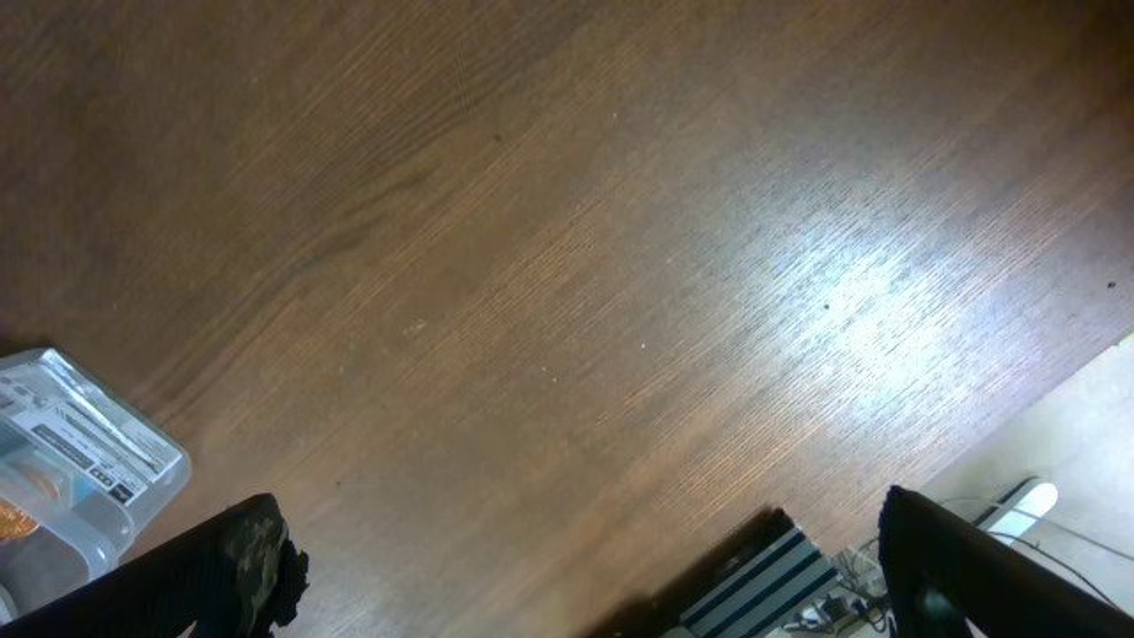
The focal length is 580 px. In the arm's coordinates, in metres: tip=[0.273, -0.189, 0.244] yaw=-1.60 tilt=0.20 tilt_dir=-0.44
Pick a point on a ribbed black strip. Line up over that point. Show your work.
Ribbed black strip: pixel (762, 576)
Spot straight below the gripper: (529, 272)
Gap right in the picture ≈ 0.156 m
Gap up in the picture ≈ -0.209 m
Picture right, in the arm's axes = (cos(yaw), sin(yaw)) = (cos(-1.60), sin(-1.60)) = (-0.029, -1.000)
Picture up, in the arm's axes = (-sin(yaw), cos(yaw)) = (1.000, -0.029)
Move = gap right × picture right + gap up × picture up = 0.156 × (-0.029, -1.000) + (-0.209) × (1.000, -0.029) = (-0.214, -0.150) m
New position = tip + move = (0.273, -0.189) + (-0.214, -0.150) = (0.059, -0.339) m
Distance to move = √((-0.214)² + (-0.150)²) = 0.261 m
Lined up before the move (within 0.02 m)? 0.261 ≥ 0.02, so no
